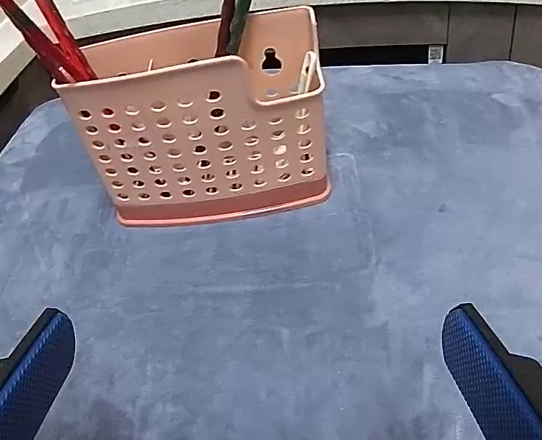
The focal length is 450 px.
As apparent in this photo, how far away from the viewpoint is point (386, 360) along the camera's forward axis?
0.905 feet

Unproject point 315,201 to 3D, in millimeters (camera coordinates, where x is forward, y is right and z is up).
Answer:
(372, 36, 15)

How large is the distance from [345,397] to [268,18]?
0.863 feet

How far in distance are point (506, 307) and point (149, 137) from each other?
0.911 ft

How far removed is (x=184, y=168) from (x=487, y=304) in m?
0.24

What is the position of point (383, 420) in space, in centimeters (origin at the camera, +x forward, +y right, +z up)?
(25.0, 6.7, -12.1)

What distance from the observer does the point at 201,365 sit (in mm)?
290

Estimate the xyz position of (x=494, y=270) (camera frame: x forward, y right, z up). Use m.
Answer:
(0.305, 0.163, -0.039)

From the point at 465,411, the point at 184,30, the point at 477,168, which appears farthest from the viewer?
the point at 477,168

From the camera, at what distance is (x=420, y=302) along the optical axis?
0.982ft

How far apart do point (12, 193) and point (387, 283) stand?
38.7cm

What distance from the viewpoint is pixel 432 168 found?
381mm

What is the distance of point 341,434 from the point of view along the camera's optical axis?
248 mm

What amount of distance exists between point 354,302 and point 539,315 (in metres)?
0.13

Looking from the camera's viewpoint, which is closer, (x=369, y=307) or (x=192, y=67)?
(x=192, y=67)

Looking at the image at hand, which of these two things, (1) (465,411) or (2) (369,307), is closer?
(1) (465,411)

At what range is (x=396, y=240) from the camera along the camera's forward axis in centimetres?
33.7

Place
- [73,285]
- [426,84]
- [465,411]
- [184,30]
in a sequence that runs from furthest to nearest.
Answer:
[426,84] → [73,285] → [184,30] → [465,411]

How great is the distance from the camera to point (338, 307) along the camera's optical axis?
0.31 metres

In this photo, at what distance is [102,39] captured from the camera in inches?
26.62

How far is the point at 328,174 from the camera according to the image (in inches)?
14.61

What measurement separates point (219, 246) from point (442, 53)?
541mm

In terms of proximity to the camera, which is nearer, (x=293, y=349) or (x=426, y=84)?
(x=293, y=349)
